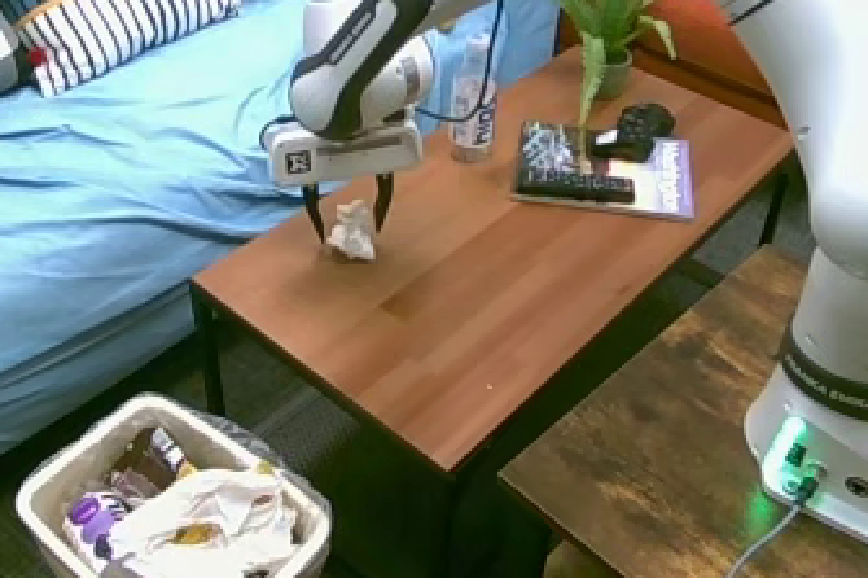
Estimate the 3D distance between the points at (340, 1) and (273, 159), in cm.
22.8
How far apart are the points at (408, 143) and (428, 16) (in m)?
0.33
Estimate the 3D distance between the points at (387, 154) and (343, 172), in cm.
6.1
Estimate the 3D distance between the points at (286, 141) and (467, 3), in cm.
36.2
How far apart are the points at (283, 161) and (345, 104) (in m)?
0.23
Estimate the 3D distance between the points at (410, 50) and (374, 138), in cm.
17.9
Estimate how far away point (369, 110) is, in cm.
112.8
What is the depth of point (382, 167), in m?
1.33
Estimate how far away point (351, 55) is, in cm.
107.3
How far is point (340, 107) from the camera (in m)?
1.10
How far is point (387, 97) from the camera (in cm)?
114.5
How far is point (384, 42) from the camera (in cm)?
104.1
